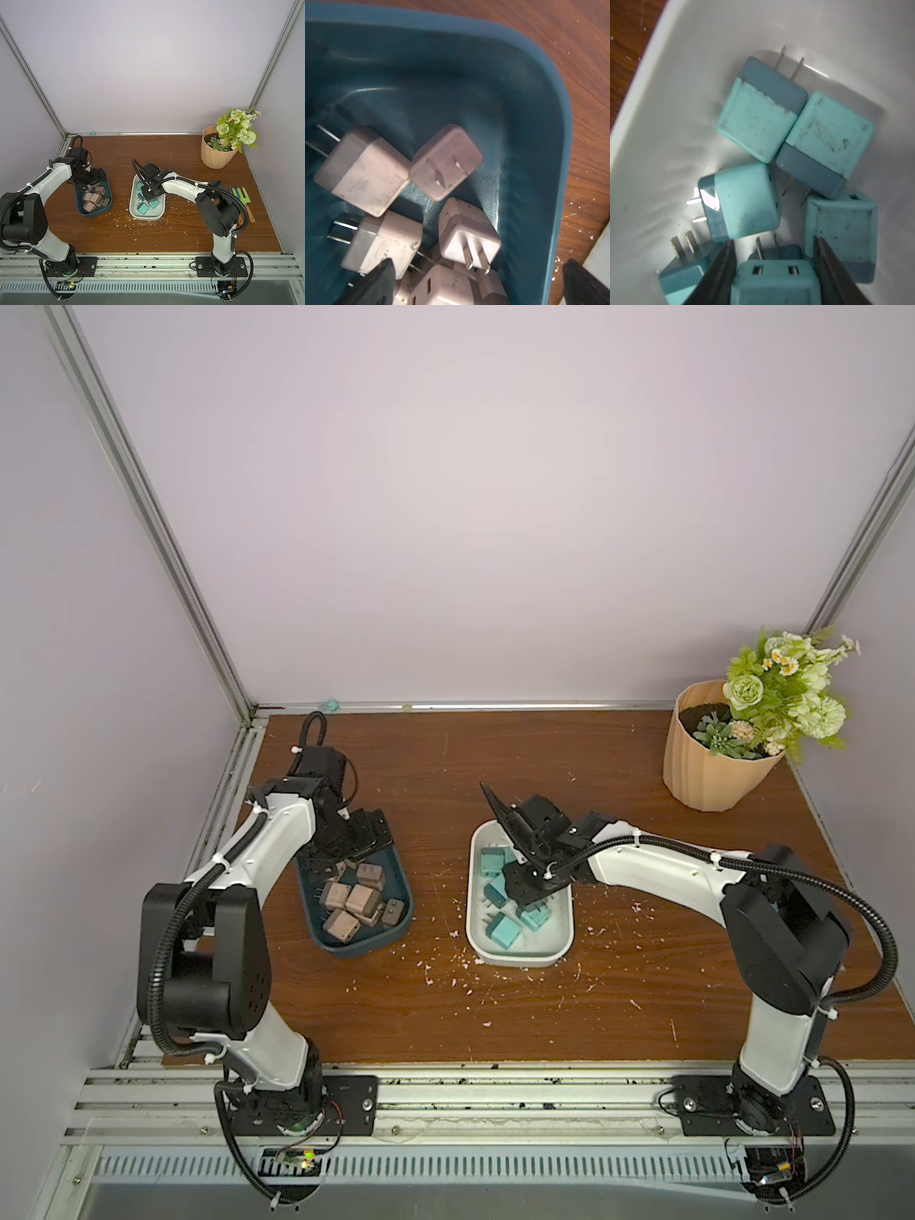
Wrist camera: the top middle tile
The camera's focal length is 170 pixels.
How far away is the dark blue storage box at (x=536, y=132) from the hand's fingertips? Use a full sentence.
The Euclidean distance from the gripper fingertips to the dark blue storage box at (x=536, y=132) is 0.078 m.
